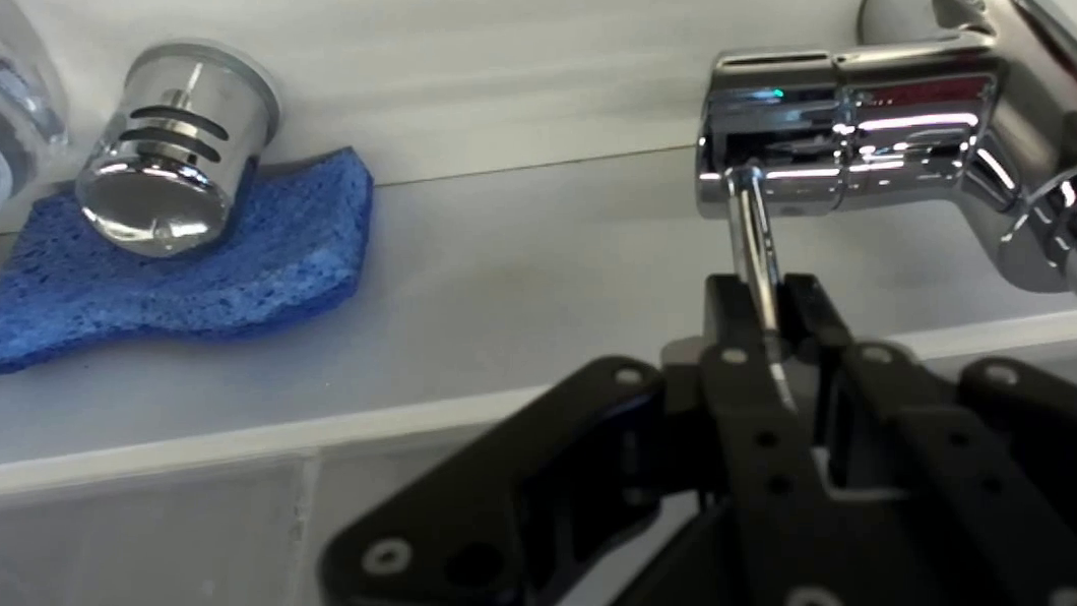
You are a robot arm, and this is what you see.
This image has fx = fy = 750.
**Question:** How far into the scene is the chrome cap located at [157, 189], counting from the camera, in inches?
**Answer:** Close to 8.2 inches.

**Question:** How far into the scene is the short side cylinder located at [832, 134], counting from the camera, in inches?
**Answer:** Close to 7.9 inches.

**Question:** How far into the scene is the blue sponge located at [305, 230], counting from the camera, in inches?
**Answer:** Close to 9.4 inches.

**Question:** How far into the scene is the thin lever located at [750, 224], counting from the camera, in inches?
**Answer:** Close to 7.5 inches.

